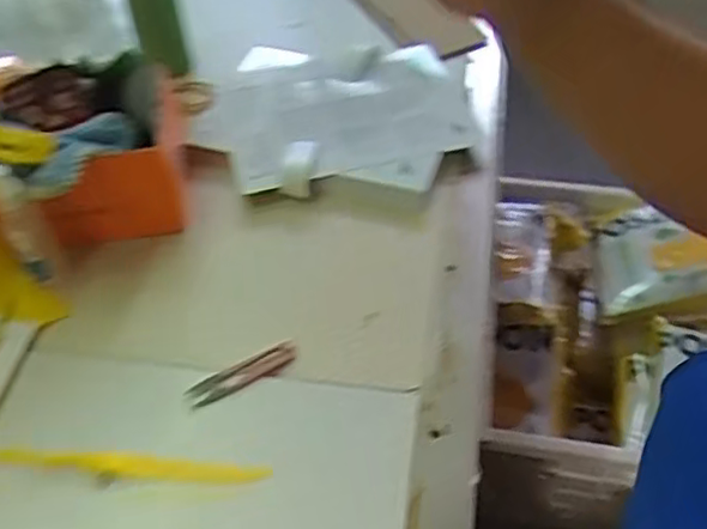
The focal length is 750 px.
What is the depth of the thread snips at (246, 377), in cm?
68.1
